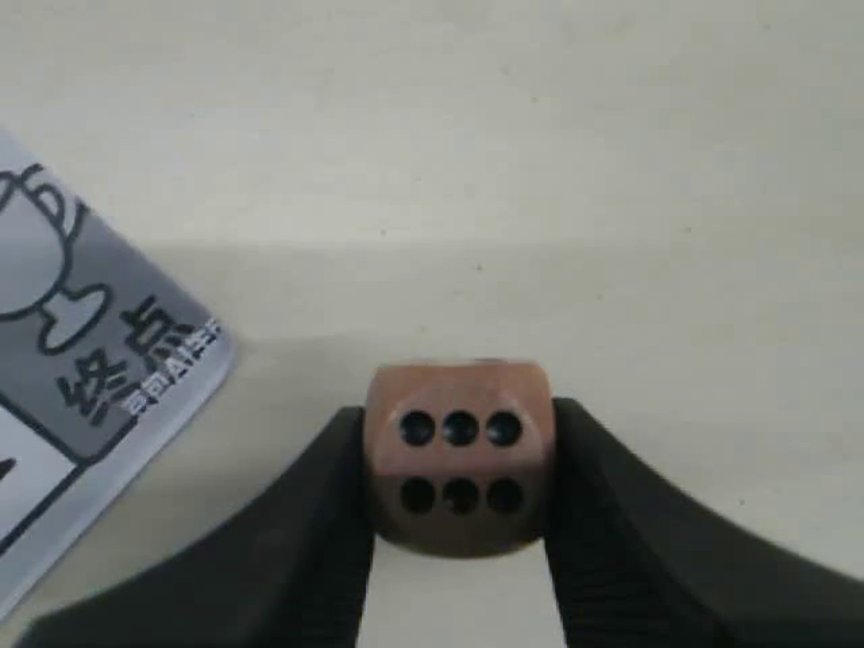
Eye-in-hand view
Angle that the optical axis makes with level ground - 71 degrees
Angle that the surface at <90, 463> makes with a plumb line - 88 degrees
